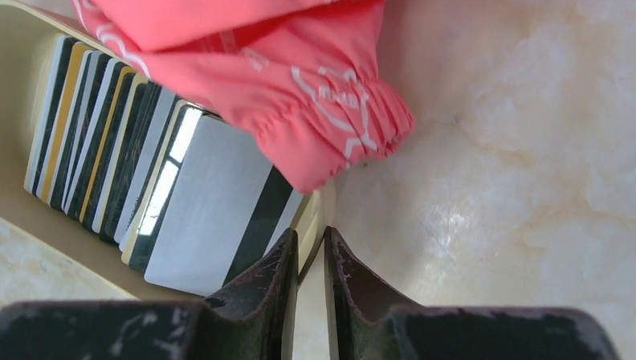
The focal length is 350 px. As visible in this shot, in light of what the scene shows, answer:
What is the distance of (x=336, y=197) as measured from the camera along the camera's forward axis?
174 mm

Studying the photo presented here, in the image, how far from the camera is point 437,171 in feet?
0.530

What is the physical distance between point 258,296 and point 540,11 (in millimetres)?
156

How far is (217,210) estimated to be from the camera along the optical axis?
0.155 metres

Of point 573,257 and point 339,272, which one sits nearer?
point 339,272

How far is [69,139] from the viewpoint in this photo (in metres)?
0.169

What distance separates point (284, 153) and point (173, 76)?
38 mm

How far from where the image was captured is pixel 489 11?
0.146m

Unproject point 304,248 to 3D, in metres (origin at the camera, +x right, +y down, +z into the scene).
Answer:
(-0.006, 0.030, 0.150)

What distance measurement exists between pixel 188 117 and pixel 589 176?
0.569ft

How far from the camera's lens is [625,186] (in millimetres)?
146

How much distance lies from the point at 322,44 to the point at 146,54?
0.053m

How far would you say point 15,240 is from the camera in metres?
0.228

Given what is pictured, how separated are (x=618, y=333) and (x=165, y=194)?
0.711ft

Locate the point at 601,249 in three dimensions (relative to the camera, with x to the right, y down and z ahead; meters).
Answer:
(0.127, 0.031, 0.152)

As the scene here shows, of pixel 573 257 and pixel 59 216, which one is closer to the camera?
pixel 573 257

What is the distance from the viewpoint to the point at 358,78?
0.373ft

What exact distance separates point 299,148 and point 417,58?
0.285 ft

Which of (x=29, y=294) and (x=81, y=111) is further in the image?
(x=29, y=294)

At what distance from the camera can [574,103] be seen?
0.474 feet

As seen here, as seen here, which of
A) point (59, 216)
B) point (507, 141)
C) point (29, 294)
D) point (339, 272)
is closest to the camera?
point (339, 272)

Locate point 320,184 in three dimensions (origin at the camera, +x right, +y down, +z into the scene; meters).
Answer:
(0.001, 0.001, 0.104)

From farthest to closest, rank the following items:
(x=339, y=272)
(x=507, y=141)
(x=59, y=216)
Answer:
(x=59, y=216)
(x=507, y=141)
(x=339, y=272)
